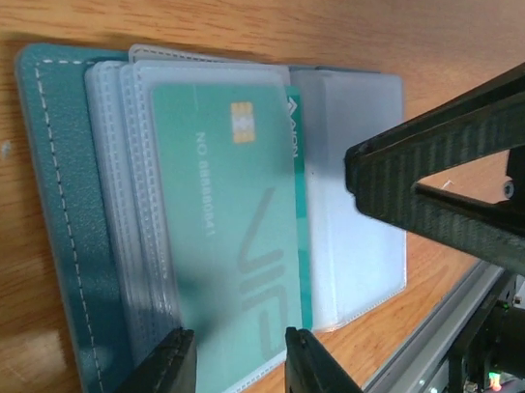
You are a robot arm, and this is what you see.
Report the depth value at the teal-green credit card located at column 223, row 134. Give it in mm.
100 mm
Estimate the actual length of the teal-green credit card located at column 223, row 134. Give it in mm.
86 mm
